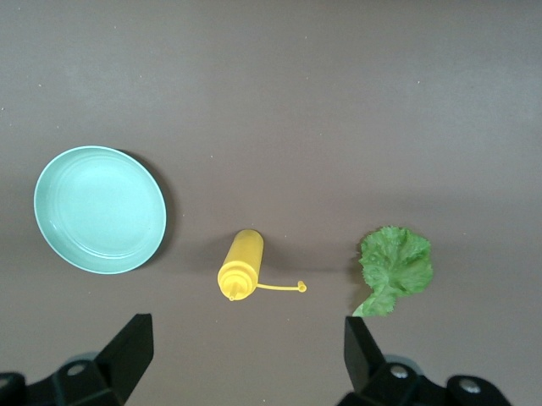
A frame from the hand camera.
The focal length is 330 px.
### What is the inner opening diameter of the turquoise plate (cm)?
18

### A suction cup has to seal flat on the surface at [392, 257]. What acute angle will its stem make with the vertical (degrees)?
7

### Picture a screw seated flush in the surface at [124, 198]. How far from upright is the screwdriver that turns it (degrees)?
1

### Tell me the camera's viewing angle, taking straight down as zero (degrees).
13

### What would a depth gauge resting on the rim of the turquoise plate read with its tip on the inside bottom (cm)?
2

